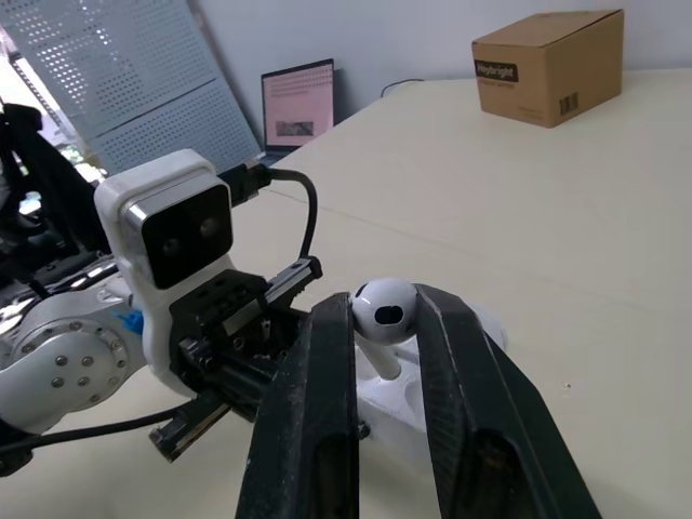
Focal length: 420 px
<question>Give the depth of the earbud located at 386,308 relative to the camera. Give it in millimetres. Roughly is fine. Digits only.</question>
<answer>94</answer>
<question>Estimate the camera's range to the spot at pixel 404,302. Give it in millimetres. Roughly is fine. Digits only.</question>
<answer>94</answer>
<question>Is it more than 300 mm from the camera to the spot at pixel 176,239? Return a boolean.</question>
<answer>False</answer>
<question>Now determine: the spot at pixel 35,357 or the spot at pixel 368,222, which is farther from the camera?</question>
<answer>spot at pixel 368,222</answer>
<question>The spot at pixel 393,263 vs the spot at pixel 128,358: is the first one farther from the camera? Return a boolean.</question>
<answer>True</answer>
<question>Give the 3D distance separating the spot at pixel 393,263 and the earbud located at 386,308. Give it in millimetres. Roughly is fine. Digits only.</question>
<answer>309</answer>
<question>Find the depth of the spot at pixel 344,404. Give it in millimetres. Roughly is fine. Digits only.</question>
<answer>62</answer>
